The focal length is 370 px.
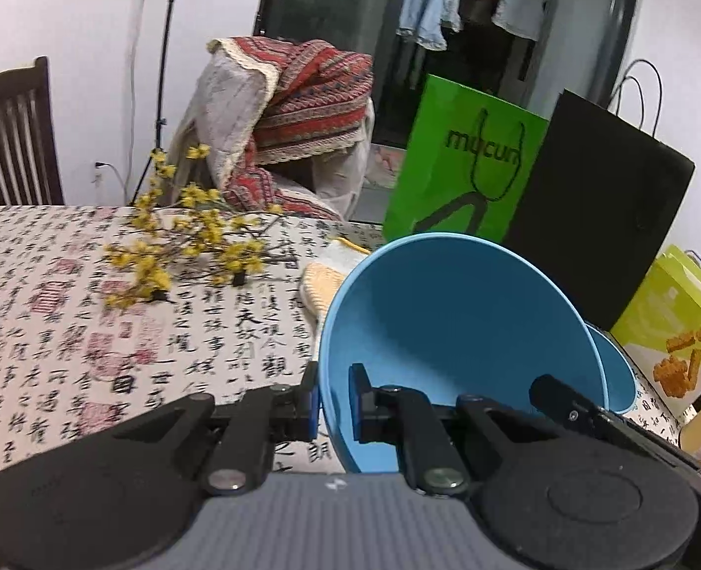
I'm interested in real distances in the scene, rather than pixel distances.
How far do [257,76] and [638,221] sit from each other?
2.693ft

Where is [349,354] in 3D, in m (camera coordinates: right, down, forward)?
(-0.001, 0.033, 0.177)

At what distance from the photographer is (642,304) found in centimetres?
47.2

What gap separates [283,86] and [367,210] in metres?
1.480

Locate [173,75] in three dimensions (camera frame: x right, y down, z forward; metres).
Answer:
(-0.740, -0.884, 1.248)

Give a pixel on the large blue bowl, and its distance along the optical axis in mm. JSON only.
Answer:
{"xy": [459, 337], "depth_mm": 213}

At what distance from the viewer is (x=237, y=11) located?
1.260 meters

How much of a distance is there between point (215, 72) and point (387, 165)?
7.993 feet

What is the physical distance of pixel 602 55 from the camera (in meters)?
1.713

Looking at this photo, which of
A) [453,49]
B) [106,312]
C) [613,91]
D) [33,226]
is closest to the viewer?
[106,312]

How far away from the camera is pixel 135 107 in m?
1.266

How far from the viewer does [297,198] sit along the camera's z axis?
996 millimetres

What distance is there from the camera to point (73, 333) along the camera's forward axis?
0.298 meters

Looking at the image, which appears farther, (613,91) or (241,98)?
(613,91)

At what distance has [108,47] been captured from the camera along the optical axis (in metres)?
1.034

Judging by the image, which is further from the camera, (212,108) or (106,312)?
(212,108)

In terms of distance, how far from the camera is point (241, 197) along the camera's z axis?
78.1 cm

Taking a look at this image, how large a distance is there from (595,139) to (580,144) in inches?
1.03
